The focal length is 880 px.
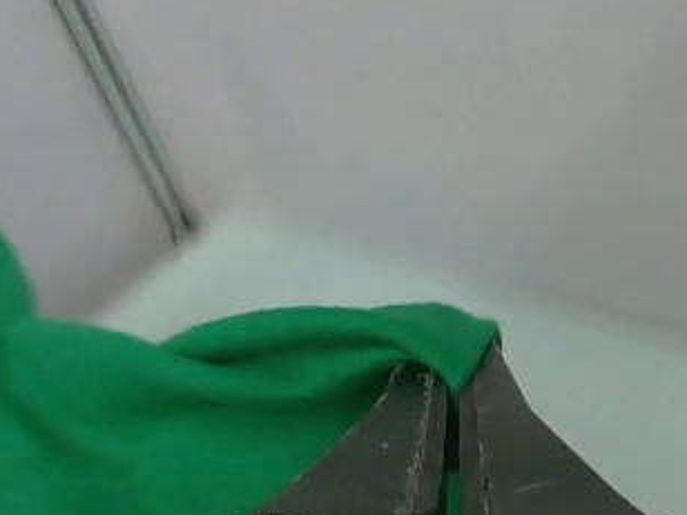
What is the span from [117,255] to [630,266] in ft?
2.152

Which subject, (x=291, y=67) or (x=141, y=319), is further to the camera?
(x=141, y=319)

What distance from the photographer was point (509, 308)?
0.663 meters

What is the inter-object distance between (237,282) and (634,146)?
0.451 m

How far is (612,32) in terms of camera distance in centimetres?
50.5

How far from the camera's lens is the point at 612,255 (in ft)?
1.894

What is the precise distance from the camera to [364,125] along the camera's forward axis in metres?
0.667

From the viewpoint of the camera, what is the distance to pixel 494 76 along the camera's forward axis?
573 millimetres

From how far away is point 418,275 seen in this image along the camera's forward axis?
71.6 cm

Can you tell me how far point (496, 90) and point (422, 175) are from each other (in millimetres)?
102

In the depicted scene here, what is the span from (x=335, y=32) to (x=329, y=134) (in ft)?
0.286

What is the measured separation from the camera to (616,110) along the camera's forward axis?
0.526m

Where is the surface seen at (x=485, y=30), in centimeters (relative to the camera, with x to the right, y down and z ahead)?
(8.8, -14.5, 56.1)

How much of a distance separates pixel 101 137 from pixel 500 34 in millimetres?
584

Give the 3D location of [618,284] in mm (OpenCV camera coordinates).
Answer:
(189, 19, 585)

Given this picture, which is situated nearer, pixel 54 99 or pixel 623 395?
pixel 623 395

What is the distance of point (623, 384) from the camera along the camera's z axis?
2.048ft

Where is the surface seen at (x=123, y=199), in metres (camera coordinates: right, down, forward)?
(-0.258, -0.062, 1.020)

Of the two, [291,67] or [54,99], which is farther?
[54,99]

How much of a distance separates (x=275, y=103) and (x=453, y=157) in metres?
0.170

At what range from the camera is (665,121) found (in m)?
0.508
